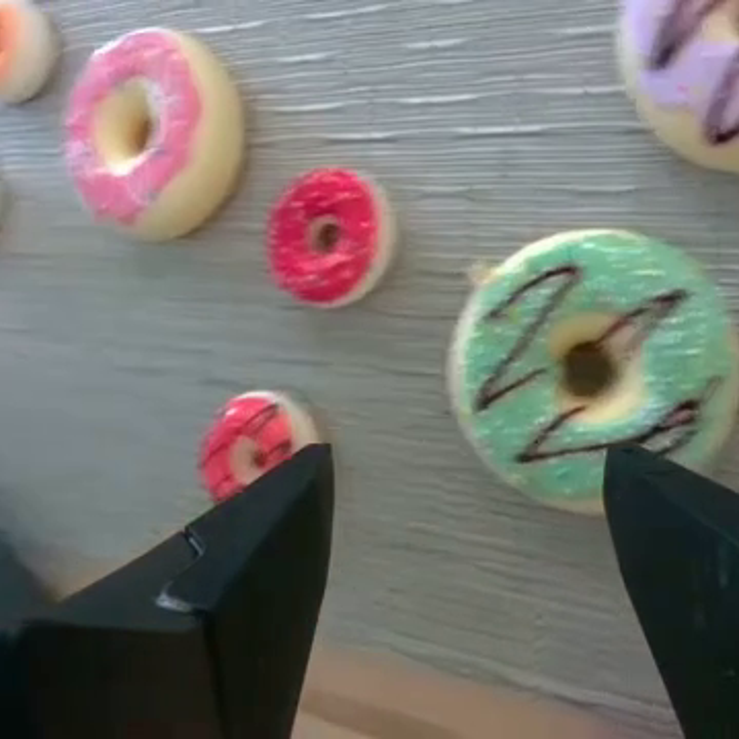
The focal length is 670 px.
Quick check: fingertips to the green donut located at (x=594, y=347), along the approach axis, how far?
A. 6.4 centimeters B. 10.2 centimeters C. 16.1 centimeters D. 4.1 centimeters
B
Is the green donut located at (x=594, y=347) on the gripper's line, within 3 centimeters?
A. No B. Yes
A
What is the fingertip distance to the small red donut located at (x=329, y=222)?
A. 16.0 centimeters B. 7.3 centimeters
A
